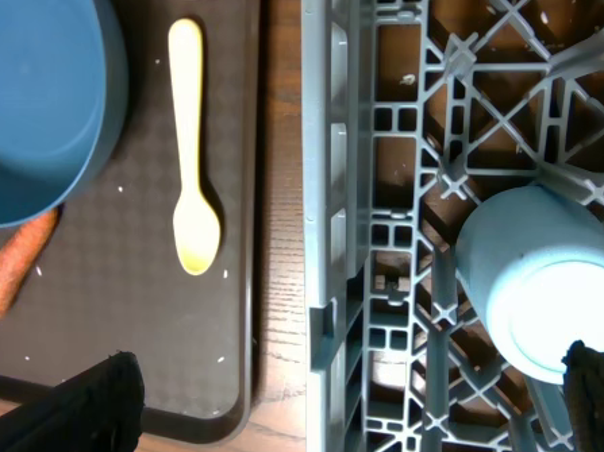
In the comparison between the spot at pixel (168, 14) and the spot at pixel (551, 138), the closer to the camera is the spot at pixel (551, 138).
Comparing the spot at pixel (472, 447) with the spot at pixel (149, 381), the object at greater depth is the spot at pixel (149, 381).
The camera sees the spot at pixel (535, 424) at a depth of 10.4 inches.
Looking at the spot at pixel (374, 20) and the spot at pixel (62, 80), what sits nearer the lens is the spot at pixel (374, 20).
